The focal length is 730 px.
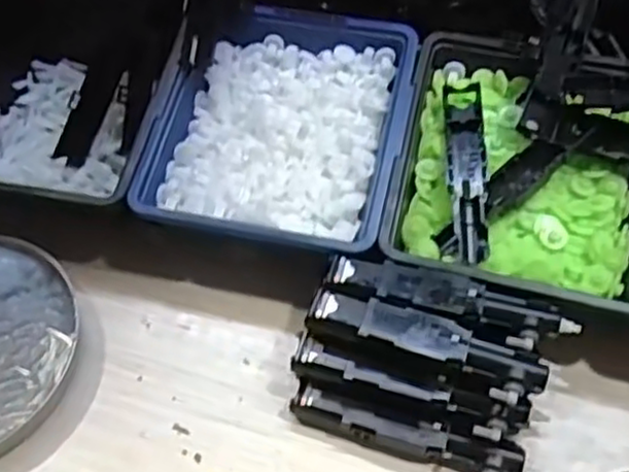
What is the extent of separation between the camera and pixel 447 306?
0.374 meters

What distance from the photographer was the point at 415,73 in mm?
452

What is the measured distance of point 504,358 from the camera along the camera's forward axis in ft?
1.180

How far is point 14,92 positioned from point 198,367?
24.6 cm

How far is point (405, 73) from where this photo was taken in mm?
452

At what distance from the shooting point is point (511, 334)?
371mm

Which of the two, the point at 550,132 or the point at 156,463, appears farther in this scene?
the point at 550,132

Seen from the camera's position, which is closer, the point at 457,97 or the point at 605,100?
the point at 605,100

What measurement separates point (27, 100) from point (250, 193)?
199 mm

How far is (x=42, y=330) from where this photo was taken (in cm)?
42.5

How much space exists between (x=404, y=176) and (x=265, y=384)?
0.142m

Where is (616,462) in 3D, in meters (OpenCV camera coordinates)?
(0.157, 0.118, 0.384)

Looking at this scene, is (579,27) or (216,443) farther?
(579,27)

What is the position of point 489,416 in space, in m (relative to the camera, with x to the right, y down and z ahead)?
(0.088, 0.091, 0.368)

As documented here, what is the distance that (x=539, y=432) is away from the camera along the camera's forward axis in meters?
0.393

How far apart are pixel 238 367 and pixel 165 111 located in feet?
0.536

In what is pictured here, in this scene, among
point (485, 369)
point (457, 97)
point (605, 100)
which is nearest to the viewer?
point (485, 369)

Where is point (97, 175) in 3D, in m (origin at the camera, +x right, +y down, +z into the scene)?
(-0.143, -0.040, 0.475)

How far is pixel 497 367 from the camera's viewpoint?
35.8cm

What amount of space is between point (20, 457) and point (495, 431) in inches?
9.70

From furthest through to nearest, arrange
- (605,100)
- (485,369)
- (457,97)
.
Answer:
(457,97) > (605,100) > (485,369)

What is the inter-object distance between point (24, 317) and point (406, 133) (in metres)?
0.253

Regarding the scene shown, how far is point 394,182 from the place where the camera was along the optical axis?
0.414 m
